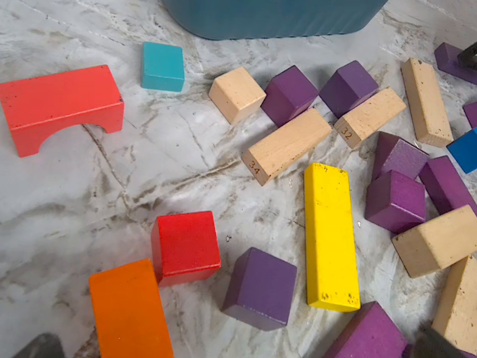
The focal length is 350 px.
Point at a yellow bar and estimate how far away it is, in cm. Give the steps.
Pixel: (330, 234)
Opposite edges: (305, 239), (353, 237)
Size in pixels = √((353 - 305)² + (239 - 237)²) = 48 px
Real size ≈ 3.2 cm
Distance = focal length · real size / size in pixels = 350 · 3.2 / 48 = 23.3 cm
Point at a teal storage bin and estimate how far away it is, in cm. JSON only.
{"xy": [258, 11], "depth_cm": 26.4}
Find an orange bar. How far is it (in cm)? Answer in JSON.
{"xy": [132, 339], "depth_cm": 15.2}
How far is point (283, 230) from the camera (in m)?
0.23
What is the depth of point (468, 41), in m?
0.44
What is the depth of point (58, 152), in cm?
20.3
